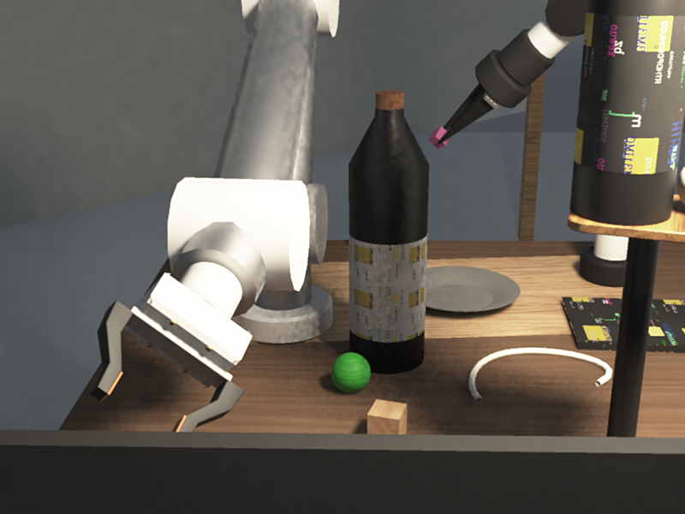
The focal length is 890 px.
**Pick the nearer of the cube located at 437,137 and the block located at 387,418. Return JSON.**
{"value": "block"}

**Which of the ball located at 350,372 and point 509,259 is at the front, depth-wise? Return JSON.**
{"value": "ball located at 350,372"}

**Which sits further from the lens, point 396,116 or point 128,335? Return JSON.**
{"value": "point 128,335"}

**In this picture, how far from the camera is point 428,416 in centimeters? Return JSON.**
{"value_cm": 91.5}

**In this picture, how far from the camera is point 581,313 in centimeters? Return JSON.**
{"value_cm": 113.4}

